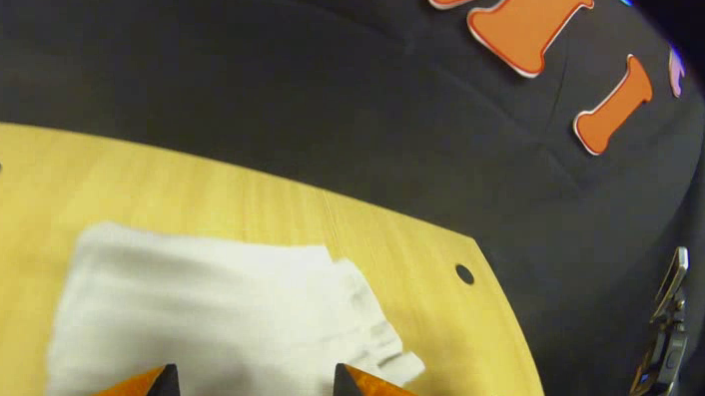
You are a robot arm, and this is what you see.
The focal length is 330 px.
- nearer item, the spot at pixel [115, 351] vs the spot at pixel [230, 263]: The spot at pixel [115, 351]
- nearer item, the spot at pixel [316, 249] vs the spot at pixel [326, 311]: The spot at pixel [326, 311]
- nearer item, the spot at pixel [85, 250] vs the spot at pixel [15, 312]: The spot at pixel [15, 312]
- the spot at pixel [94, 360] depth: 15.6 centimetres
- the spot at pixel [326, 311] / the spot at pixel [15, 312] distance: 32.2 centimetres
